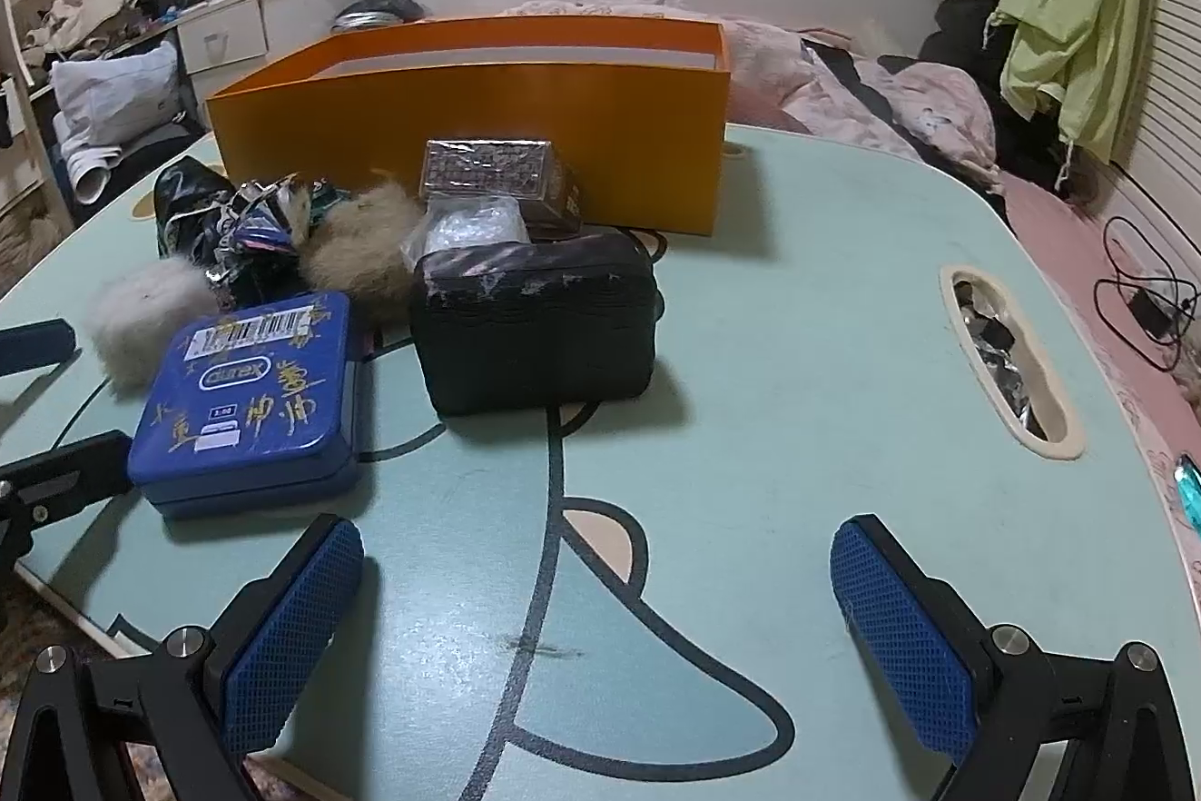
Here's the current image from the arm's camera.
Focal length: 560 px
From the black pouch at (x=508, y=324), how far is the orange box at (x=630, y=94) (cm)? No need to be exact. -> Close to 10 cm.
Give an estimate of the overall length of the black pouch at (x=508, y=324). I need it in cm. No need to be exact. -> close to 6 cm
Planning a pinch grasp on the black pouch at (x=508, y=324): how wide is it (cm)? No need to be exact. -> It measures about 4 cm.
